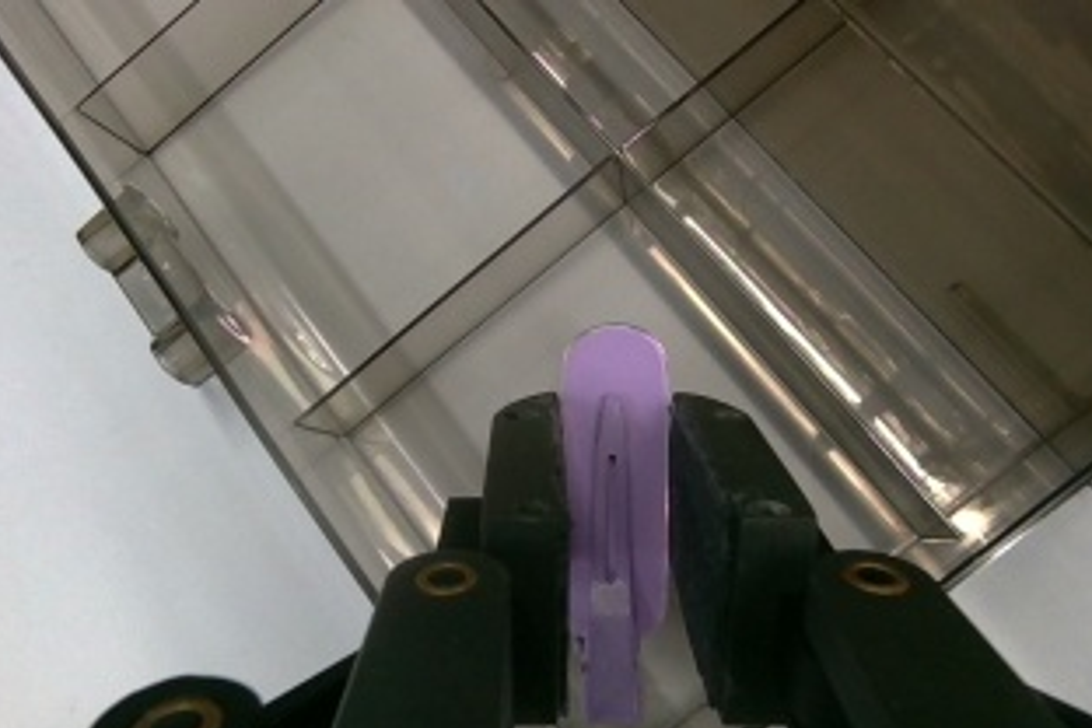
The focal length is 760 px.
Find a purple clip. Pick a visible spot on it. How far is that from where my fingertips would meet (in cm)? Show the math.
Where the fingertips would meet: pixel (615, 464), depth ≈ 11.2 cm
Purple clip: pixel (614, 379), depth ≈ 9.1 cm
Ahead = object depth - fingertip depth = 9.1 - 11.2 = -2.1 cm
Right of the fingertips ≈ -0.2 cm
Down from the fingertips ≈ -1.1 cm
Total distance = √(ahead² + right² + down²) = √((-2.1)² + (-0.2)² + (-1.1)²) = 2.4 cm
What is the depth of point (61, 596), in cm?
13.7
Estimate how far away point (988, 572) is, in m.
0.12
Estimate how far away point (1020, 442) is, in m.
0.12
